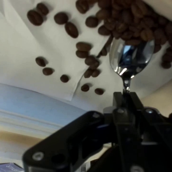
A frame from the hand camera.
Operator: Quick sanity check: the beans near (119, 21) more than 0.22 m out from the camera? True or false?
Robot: false
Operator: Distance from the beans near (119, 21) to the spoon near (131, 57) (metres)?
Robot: 0.03 m
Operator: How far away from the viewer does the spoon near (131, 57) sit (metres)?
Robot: 0.14 m
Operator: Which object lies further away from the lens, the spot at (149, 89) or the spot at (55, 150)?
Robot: the spot at (149, 89)
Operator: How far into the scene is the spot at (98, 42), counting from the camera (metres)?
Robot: 0.14 m
